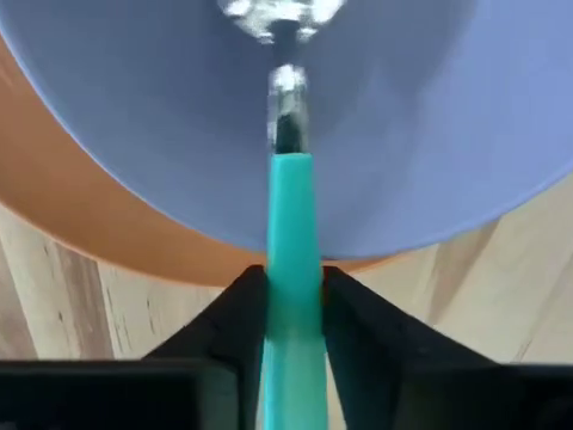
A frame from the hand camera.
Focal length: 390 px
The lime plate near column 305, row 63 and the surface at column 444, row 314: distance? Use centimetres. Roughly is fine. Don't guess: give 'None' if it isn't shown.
None

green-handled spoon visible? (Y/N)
Y

